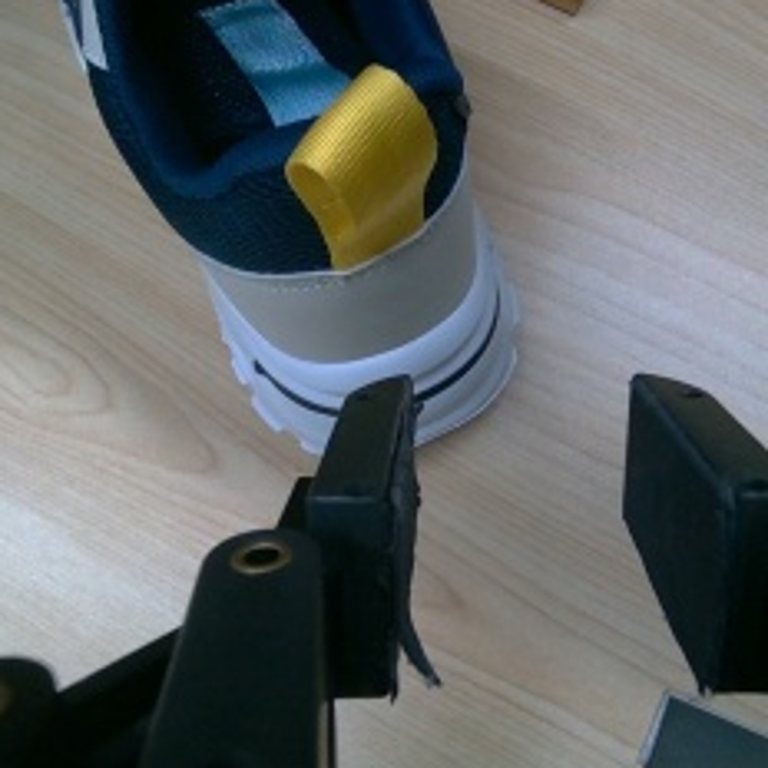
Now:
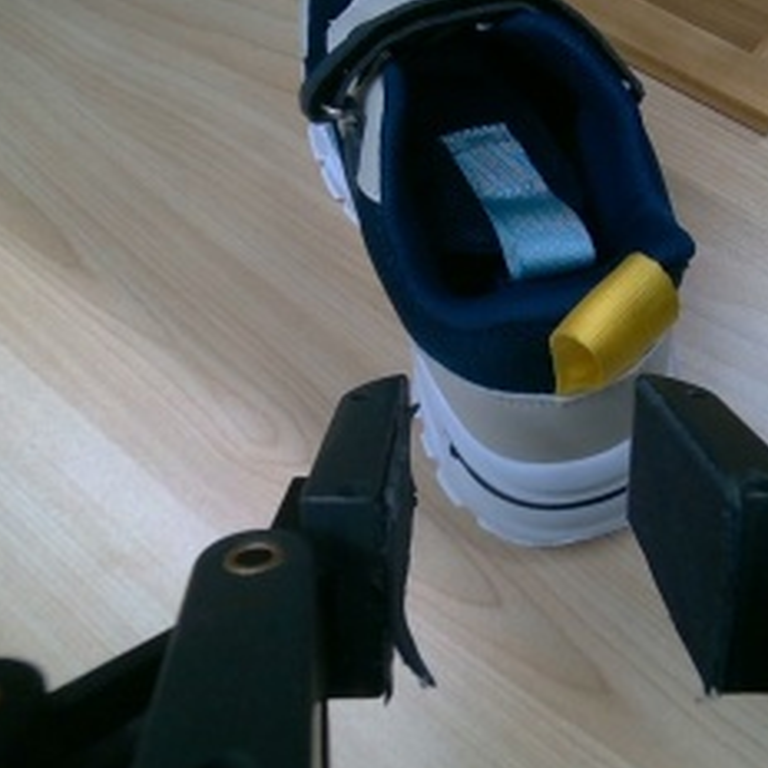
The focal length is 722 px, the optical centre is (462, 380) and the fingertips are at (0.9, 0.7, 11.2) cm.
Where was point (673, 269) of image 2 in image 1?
[431, 99]
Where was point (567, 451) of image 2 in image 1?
[373, 342]
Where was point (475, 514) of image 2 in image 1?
[296, 437]
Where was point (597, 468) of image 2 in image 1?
[412, 358]
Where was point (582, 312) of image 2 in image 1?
[314, 135]
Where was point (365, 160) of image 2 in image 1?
[86, 21]
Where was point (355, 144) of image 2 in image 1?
[76, 4]
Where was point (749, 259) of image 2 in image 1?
[567, 143]
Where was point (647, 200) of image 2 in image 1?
[419, 46]
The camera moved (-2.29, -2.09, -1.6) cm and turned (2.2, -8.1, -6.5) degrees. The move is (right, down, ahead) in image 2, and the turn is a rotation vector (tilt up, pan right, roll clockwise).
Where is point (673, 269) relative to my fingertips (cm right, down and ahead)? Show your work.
Same point in image 1: (431, 99)
Lens distortion: small
With the camera's turn undone = (431, 99) rotated by (-2.2, 8.1, 6.5) degrees = (563, 133)
Shift in y = 133 - 269 = -136 px
Pixels from centre = 133 - 380 = -247 px
Depth = (focal length * move down - pixels from centre * move ahead) / shift = (722 * (-2.09) - (-247) * (-1.6)) / (-136) = (-1508.98 - 395.2) / (-136) = -1904.18 / (-136) = 14.0 cm
Right of the camera = (x - centre x) * depth / focal length = (673 - 462) * 14.0 / 722 = 4.1 cm
Down from the camera = (y - centre y) * depth / focal length = (269 - 380) * 14.0 / 722 = -2.2 cm
Offset = (right, down, depth) - fingertips = (4.1, -2.2, 14.0) - (0.9, 0.7, 11.2) = (3.2, -2.9, 2.8) cm
Is that point where the fingertips would close? no
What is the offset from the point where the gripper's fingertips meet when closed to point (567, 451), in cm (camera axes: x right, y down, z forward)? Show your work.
Same point in image 1: (373, 342)
Lens distortion: small
With the camera's turn undone = (373, 342) rotated by (-2.2, 8.1, 6.5) degrees = (479, 366)
Shift in x = 479 - 567 = -88 px
Pixels from centre = 479 - 462 = 17 px
Depth = (focal length * move right - pixels from centre * move ahead) / shift = (722 * (-2.29) - 17 * (-1.6)) / (-88) = (-1653.38 - (-27.2)) / (-88) = -1626.18 / (-88) = 18.5 cm
Right of the camera = (x - centre x) * depth / focal length = (567 - 462) * 18.5 / 722 = 2.7 cm
Down from the camera = (y - centre y) * depth / focal length = (451 - 380) * 18.5 / 722 = 1.8 cm
Offset = (right, down, depth) - fingertips = (2.7, 1.8, 18.5) - (0.9, 0.7, 11.2) = (1.8, 1.1, 7.3) cm
Is that point where the fingertips would close? no
